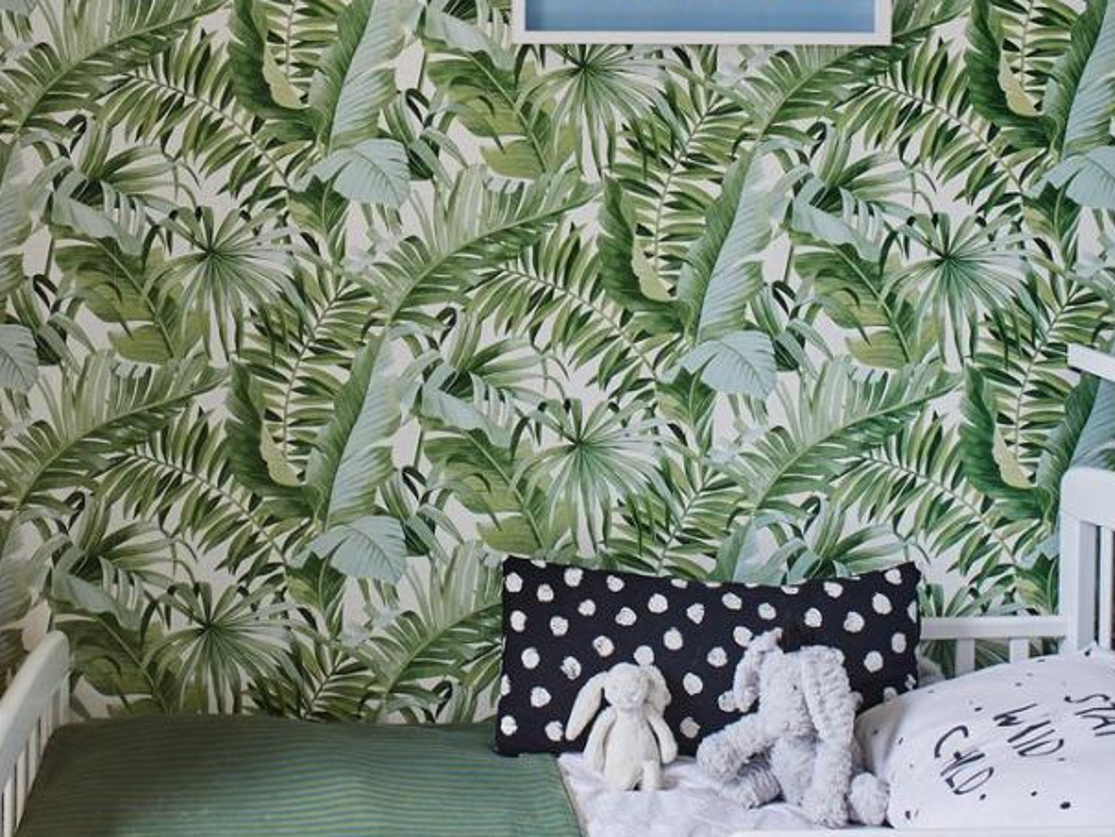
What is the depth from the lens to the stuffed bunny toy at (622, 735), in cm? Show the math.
Edge pixels: (623, 662), (623, 793)
Real span parallel to the image plane ≈ 18.2 cm
Span in the image = 793 − 662 = 131 px
Focal length ≈ 1810 px
Depth = focal length × real span / span in the image = 1810 × 18.2 / 131 = 251.5 cm
